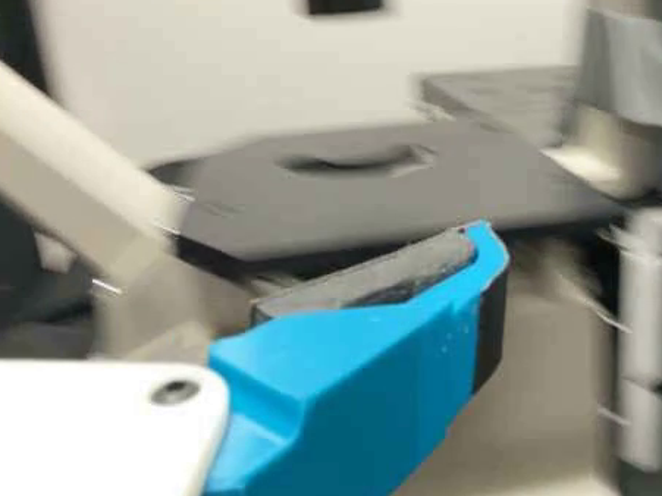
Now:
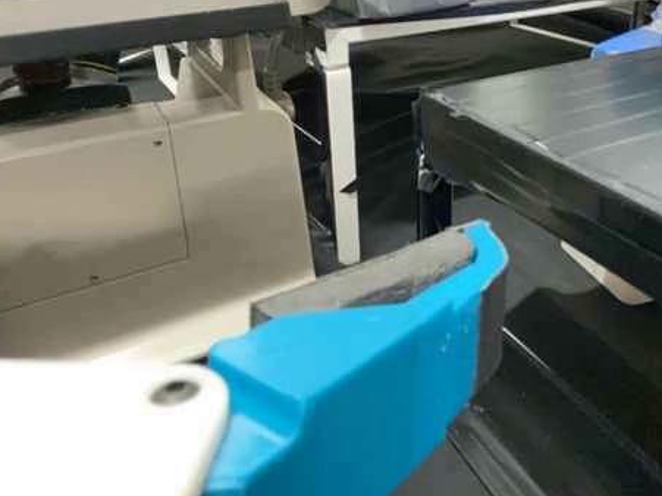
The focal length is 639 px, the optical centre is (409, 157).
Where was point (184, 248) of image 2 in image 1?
[478, 429]
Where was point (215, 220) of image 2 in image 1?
[511, 405]
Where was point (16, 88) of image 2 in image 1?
hidden
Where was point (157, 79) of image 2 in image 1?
hidden
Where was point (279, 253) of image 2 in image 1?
[570, 446]
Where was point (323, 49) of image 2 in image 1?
[634, 232]
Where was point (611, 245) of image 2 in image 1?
out of view
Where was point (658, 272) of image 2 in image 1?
out of view
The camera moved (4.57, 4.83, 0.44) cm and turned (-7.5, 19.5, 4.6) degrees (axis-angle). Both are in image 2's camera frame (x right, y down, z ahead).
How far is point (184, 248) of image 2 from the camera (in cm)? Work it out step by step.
In image 1: (478, 429)
Lens distortion: small
Without the rotation = (478, 429) rotated by (7.5, -19.5, -4.6) degrees = (277, 340)
Disparity in x = 277 - 184 = 93 px
Pixels from centre = 277 - 409 = -132 px
Depth = (focal length * move right - pixels from centre * move ahead) / disparity = (639 * 4.57 - (-132) * 0.44) / 93 = (2920.23 - (-58.08)) / 93 = 2978.31 / 93 = 32.0 cm
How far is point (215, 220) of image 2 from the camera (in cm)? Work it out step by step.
In image 1: (511, 405)
Lens distortion: small
Without the rotation = (511, 405) rotated by (7.5, -19.5, -4.6) degrees = (307, 312)
Disparity in x = 307 - 215 = 92 px
Pixels from centre = 307 - 409 = -102 px
Depth = (focal length * move right - pixels from centre * move ahead) / disparity = (639 * 4.57 - (-102) * 0.44) / 92 = (2920.23 - (-44.88)) / 92 = 2965.11 / 92 = 32.2 cm
